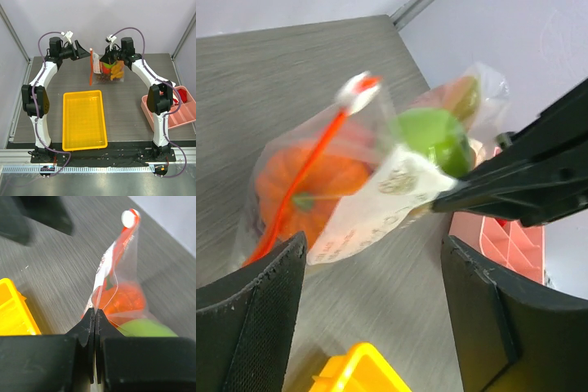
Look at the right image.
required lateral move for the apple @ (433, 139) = Right
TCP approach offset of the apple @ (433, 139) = 92 mm
